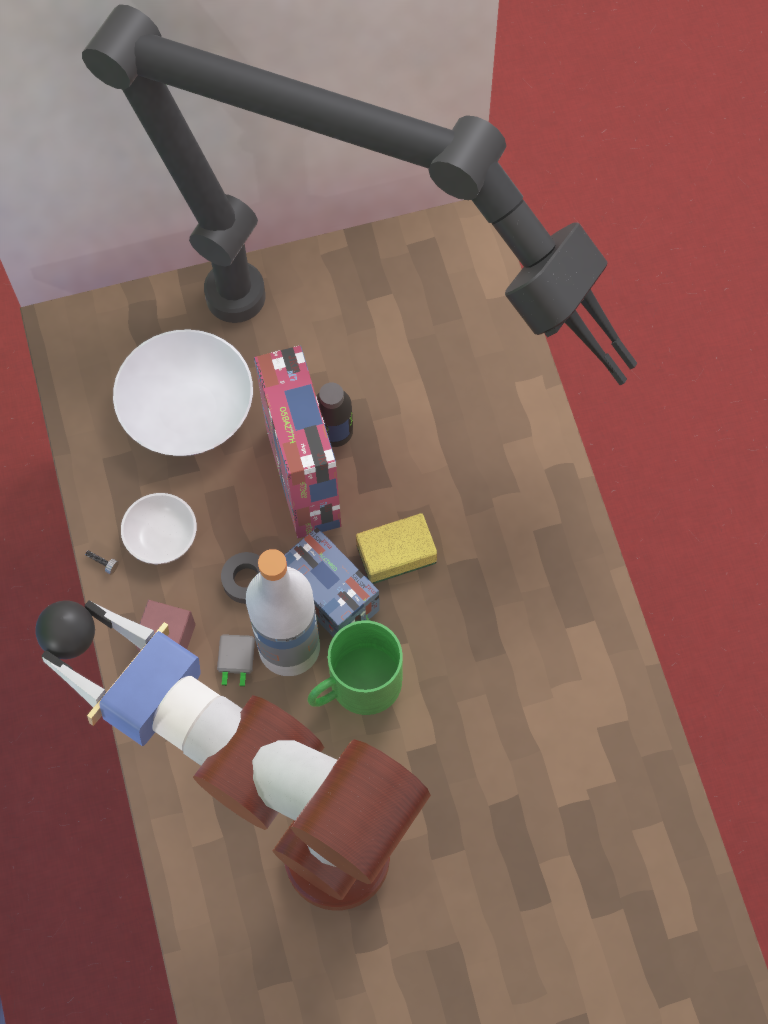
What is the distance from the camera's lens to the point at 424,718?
2031 mm

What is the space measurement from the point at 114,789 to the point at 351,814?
118.5 cm

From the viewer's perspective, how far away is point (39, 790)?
2.67m

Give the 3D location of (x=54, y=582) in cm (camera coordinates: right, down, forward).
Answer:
(-55.0, 11.8, 279.7)

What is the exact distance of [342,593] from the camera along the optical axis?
6.596 feet

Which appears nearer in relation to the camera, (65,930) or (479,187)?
(479,187)

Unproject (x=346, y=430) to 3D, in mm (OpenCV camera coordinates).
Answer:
(-48, -104, 2133)

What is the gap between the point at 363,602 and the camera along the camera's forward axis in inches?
78.98

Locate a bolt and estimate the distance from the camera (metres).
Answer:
(107, 564), 2.088 metres

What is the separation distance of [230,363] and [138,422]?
141 mm

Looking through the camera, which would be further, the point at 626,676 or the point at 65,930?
the point at 65,930

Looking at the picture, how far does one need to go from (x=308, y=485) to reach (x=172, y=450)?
249 millimetres

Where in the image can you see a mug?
(362,669)

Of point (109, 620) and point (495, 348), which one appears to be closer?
point (109, 620)

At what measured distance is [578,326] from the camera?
6.045 ft

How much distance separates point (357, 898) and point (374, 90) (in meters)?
1.01

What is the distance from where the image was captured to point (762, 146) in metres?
3.10

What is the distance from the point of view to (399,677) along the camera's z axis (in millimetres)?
1977

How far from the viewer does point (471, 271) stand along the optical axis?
226.1 centimetres
